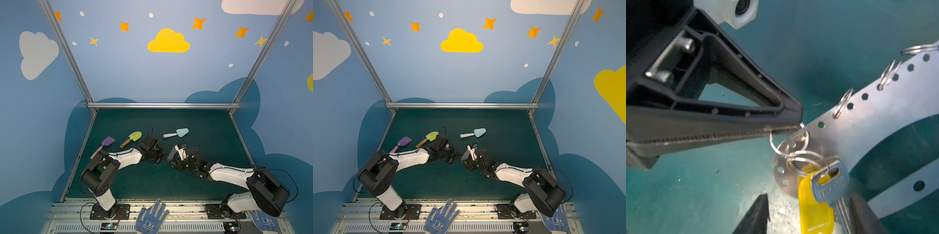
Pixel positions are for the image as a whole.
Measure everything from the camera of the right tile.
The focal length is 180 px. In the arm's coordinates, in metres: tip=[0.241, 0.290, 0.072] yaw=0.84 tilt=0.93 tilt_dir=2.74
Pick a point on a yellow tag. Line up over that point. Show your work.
Yellow tag: at (815, 214)
Where the gripper would land: (811, 200)
Offset right in the picture ≈ -0.001 m
Offset up in the picture ≈ -0.008 m
Picture right, in the arm's axes = (cos(yaw), sin(yaw)) = (cos(0.84), sin(0.84)) = (0.667, 0.745)
Picture up, in the arm's axes = (-sin(yaw), cos(yaw)) = (-0.745, 0.667)
Move = offset right × picture right + offset up × picture up = -0.001 × (0.667, 0.745) + (-0.008) × (-0.745, 0.667) = (0.005, -0.006) m
Goal = tip + move = (0.241, 0.290) + (0.005, -0.006) = (0.246, 0.284) m
Distance to move = √(0.005² + (-0.006)²) = 0.008 m
Lined up to begin with (within 0.02 m)? 0.008 < 0.02, so yes
